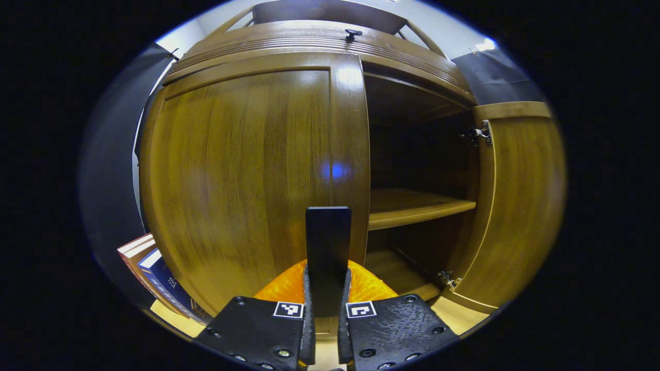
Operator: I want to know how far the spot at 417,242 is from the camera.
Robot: Roughly 403 millimeters from the viewpoint.
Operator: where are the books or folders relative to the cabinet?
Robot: They're next to the cabinet, at its lower left.
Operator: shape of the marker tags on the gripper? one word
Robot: Square
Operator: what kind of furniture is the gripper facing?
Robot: It's facing a wooden cabinet with one door open.
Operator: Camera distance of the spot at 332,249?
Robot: I'd estimate 114 millimeters.
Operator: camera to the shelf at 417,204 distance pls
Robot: Estimated at 250 millimeters.
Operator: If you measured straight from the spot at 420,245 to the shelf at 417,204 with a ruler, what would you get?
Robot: They're about 233 millimeters apart.
